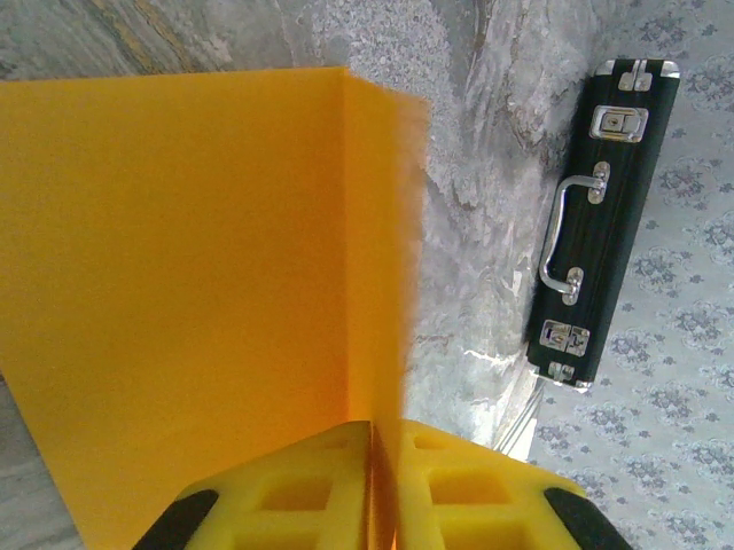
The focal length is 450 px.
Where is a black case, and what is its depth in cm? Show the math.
Location: (567, 331)
Opposite edges: (548, 377), (638, 59)
Size in pixels = sqrt((638 - 548)^2 + (377 - 59)^2) = 330 px
Actual size: about 29.1 cm
Depth = focal length * actual size / size in pixels = 450 * 29.1 / 330 = 39.7 cm
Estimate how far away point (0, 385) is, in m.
0.08
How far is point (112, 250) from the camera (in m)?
0.09
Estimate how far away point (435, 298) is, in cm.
23.3
